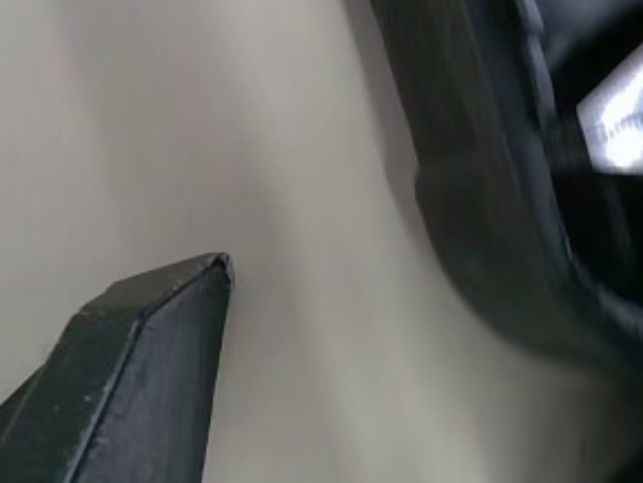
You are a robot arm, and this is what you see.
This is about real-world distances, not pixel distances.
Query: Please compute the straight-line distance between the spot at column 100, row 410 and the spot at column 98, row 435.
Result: 2 millimeters
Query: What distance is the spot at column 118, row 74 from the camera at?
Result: 107 millimeters
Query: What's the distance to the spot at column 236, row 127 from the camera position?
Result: 112 millimeters
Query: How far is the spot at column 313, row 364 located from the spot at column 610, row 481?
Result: 52 millimeters
